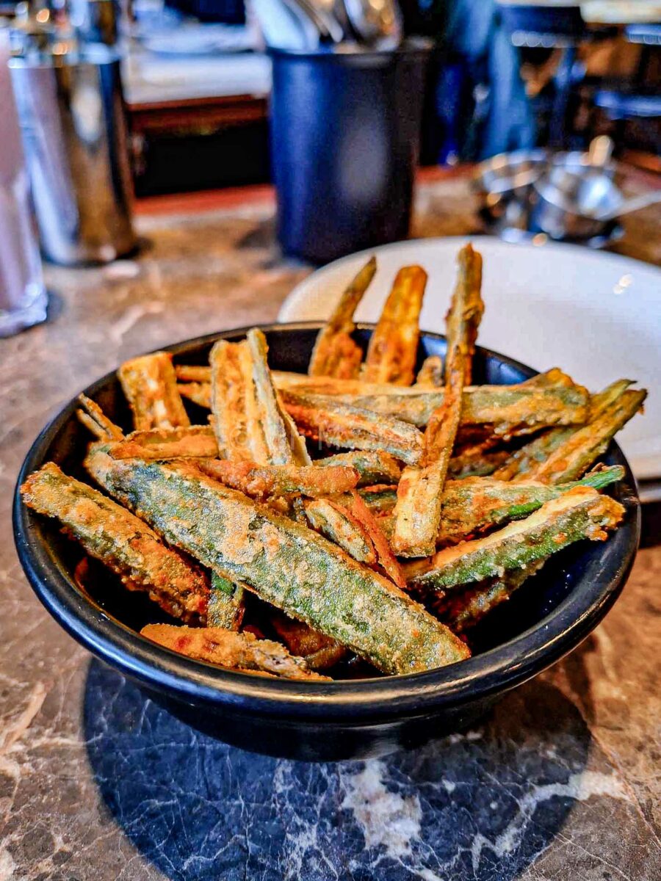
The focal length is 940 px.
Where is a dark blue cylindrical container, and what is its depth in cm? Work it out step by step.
Position in the image: (344, 147)
Opposite edges: (325, 261), (362, 52)
Span in pixels = √((362 - 325)² + (261 - 52)²) = 212 px
Real span ≈ 12.2 cm
Depth = focal length · real span / span in pixels = 940 · 12.2 / 212 = 54.1 cm
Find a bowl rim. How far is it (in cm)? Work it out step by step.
Position in the image: (295, 691)
Opposite edges: (31, 586), (577, 643)
Span in pixels = √((577 - 31)² + (643 - 586)²) = 549 px
Real span ≈ 12.7 cm
Depth = focal length · real span / span in pixels = 940 · 12.7 / 549 = 21.7 cm
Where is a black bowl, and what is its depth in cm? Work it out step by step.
Position in the image: (322, 703)
Opposite edges: (27, 575), (582, 637)
Span in pixels = √((582 - 27)² + (637 - 575)²) = 558 px
Real span ≈ 13.6 cm
Depth = focal length · real span / span in pixels = 940 · 13.6 / 558 = 22.9 cm
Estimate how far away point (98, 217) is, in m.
0.570
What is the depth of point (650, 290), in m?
0.462
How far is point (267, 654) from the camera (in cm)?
23.3
